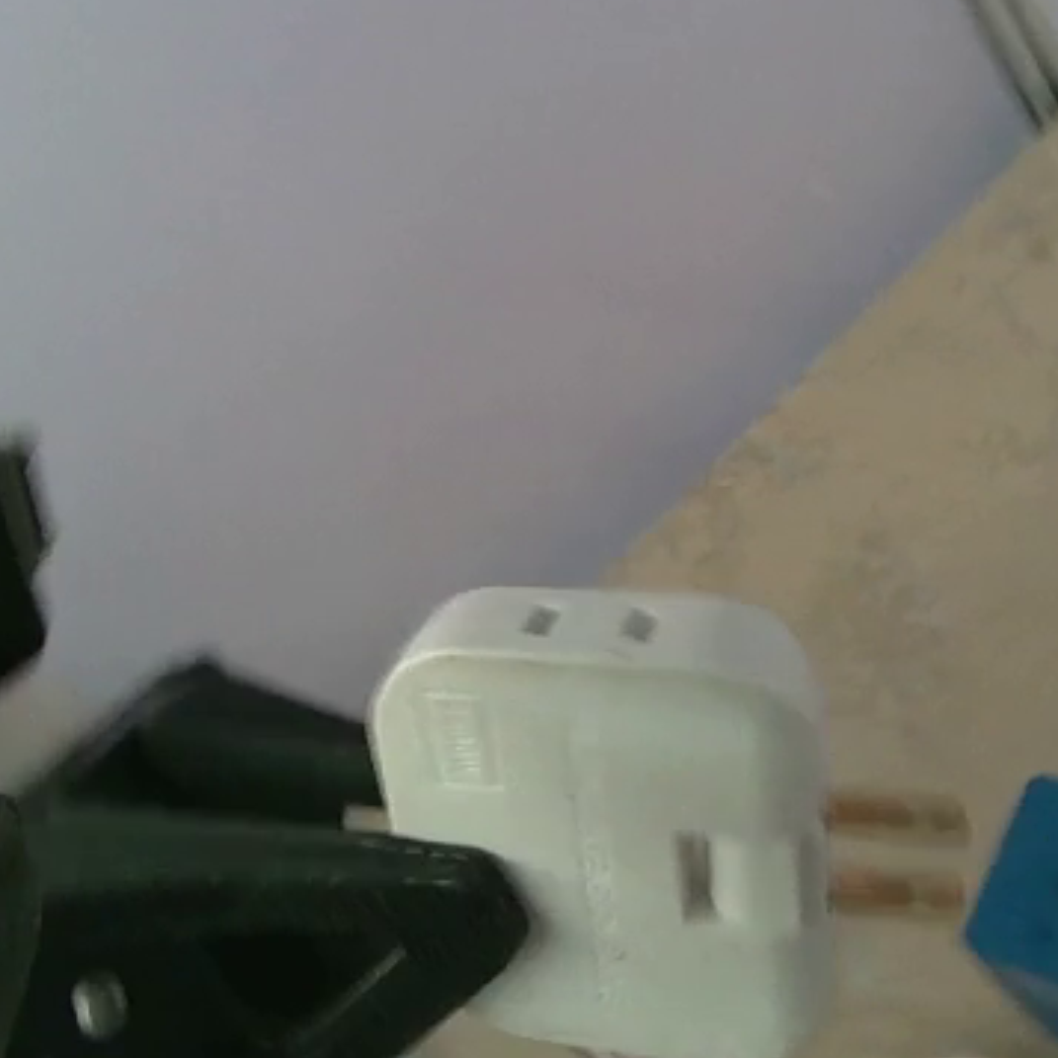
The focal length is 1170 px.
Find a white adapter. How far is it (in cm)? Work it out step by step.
Pixel: (620, 742)
Endpoints: (395, 829), (825, 829)
Size in the image = 825 - 395 = 430 px
True size ≈ 5.6 cm
Distance = focal length · true size / size in the image = 1170 · 5.6 / 430 = 15.2 cm
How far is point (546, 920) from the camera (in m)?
0.15
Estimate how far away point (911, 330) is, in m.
0.70
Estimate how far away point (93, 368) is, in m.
0.63
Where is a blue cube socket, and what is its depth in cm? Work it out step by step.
Pixel: (1029, 929)
Endpoints: (1037, 1021), (1048, 778)
Size in the image = √((1048 - 1037)² + (1021 - 778)²) = 243 px
True size ≈ 7.0 cm
Distance = focal length · true size / size in the image = 1170 · 7.0 / 243 = 33.7 cm
